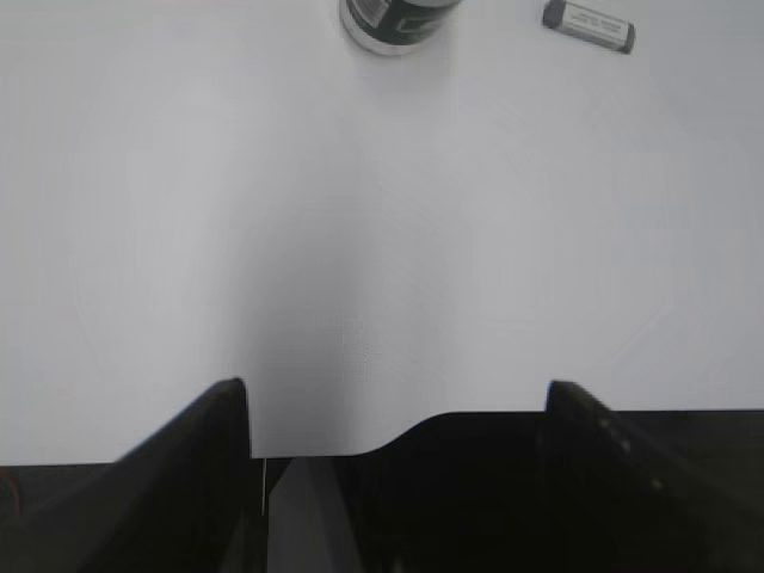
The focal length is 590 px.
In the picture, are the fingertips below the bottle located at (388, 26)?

yes

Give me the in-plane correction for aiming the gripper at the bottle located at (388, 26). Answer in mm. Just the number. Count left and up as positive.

[1, 81]

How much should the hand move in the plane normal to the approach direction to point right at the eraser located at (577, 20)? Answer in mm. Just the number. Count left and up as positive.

[-112, 85]

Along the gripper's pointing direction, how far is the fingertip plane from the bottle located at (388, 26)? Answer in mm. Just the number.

219

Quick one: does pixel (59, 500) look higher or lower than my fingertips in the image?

lower

